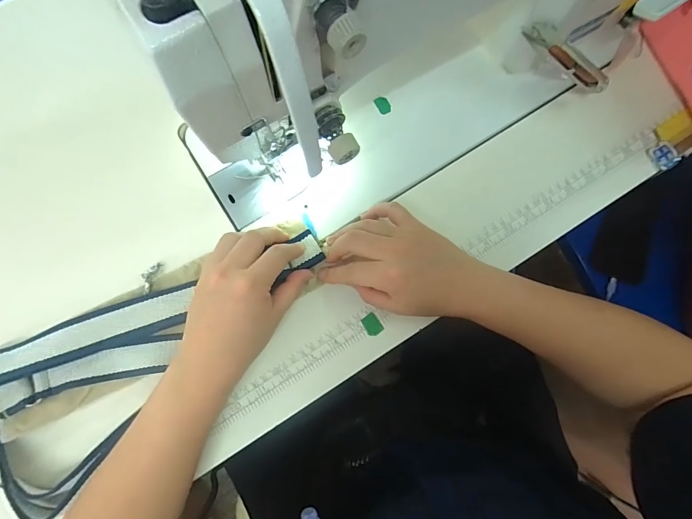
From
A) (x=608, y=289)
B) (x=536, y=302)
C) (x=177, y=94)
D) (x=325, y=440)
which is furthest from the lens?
(x=608, y=289)

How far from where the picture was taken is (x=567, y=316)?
308 millimetres

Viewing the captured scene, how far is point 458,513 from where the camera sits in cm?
23.6

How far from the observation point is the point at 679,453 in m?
0.27

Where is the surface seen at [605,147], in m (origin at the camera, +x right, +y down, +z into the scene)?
(0.273, -0.118, 0.366)

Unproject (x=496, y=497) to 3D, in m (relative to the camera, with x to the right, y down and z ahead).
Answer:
(0.103, 0.163, 0.237)

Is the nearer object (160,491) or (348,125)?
(160,491)

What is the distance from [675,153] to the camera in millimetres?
371

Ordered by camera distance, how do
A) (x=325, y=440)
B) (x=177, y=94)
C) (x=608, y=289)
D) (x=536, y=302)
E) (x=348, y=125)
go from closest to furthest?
(x=177, y=94) → (x=536, y=302) → (x=348, y=125) → (x=325, y=440) → (x=608, y=289)

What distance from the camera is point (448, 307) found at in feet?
0.96

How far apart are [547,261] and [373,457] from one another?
429 mm

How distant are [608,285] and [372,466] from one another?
429mm

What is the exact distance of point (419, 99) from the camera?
37.0 cm

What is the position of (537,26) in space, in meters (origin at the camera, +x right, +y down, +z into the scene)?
(0.173, -0.211, 0.315)

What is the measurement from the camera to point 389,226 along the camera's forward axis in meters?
0.30

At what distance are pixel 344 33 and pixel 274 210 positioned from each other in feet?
0.74

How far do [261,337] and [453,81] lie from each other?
32.8cm

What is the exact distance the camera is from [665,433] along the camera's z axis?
0.28 meters

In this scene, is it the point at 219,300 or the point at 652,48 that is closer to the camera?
the point at 219,300

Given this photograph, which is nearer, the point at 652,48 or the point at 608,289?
the point at 652,48

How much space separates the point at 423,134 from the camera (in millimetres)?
365

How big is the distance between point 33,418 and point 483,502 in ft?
1.21

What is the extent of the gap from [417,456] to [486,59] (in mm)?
417
